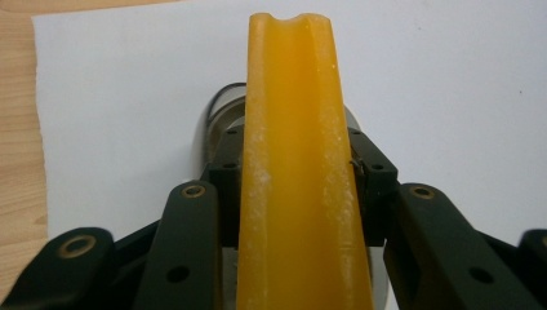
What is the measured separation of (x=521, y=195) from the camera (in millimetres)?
204

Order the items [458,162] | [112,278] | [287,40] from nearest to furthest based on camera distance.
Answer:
1. [112,278]
2. [287,40]
3. [458,162]

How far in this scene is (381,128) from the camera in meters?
0.202

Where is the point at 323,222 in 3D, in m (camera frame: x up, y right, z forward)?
(-0.018, 0.013, 0.072)

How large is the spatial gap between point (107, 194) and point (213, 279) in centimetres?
14.5

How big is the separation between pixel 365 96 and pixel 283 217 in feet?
0.534

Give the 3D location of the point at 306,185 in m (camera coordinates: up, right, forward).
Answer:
(-0.008, 0.009, 0.077)

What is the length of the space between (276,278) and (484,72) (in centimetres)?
26.1

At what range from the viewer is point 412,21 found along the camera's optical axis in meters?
0.235

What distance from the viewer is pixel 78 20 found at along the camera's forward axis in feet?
0.633

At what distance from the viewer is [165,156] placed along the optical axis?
17.7cm

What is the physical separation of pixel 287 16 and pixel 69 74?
160mm

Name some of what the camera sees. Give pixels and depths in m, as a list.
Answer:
- yellow brush [299,175]: 0.078 m

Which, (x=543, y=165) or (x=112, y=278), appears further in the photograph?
(x=543, y=165)

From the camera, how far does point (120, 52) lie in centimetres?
19.1

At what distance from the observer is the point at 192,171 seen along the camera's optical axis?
17.7 centimetres

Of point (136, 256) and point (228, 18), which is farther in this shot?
point (228, 18)

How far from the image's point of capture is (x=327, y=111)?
0.287 ft
